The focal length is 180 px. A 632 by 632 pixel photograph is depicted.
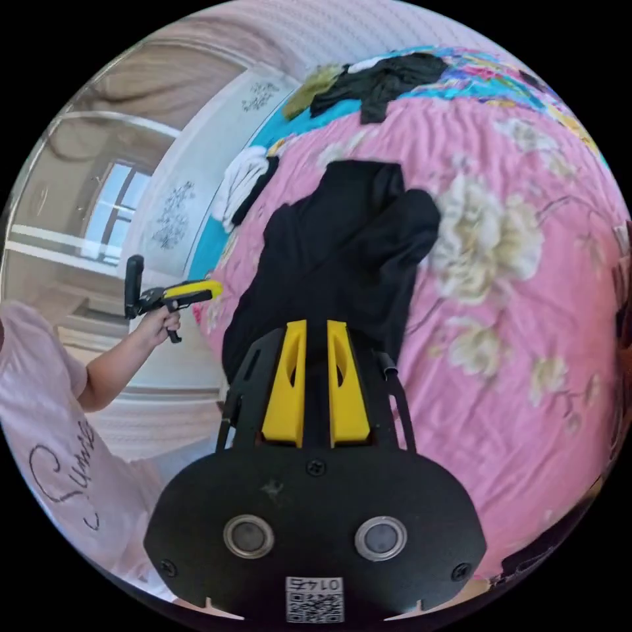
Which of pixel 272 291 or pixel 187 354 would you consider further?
pixel 187 354

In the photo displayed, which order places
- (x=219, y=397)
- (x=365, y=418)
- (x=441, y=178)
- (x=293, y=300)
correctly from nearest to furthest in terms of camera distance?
(x=365, y=418) < (x=441, y=178) < (x=293, y=300) < (x=219, y=397)

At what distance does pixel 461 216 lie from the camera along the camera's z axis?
0.14m

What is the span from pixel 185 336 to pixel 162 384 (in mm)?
461

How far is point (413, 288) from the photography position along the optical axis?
17.8 cm

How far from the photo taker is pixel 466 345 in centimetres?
13.5

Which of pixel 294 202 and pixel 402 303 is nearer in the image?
pixel 402 303

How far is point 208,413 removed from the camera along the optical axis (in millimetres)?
1245

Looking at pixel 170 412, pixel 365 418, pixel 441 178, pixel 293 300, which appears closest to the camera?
pixel 365 418

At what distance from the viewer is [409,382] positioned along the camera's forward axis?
0.533 feet

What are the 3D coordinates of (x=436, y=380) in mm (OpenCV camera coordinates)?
(110, 54, 146)

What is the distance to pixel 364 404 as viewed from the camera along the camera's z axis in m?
0.07

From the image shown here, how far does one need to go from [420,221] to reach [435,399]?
7.19 inches

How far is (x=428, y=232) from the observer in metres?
0.17

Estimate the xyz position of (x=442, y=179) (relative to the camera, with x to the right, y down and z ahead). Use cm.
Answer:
(15.1, -17.4, 15.3)

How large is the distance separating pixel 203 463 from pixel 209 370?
1.60 m

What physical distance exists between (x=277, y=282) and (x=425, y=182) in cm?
26.8

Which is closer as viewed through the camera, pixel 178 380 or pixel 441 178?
pixel 441 178

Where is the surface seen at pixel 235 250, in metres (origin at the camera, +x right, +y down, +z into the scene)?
(-0.242, -0.210, 0.483)

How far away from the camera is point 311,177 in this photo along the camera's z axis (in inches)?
12.26

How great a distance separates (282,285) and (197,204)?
0.91 meters

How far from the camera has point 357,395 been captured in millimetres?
72

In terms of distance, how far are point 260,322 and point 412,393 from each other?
0.866 feet
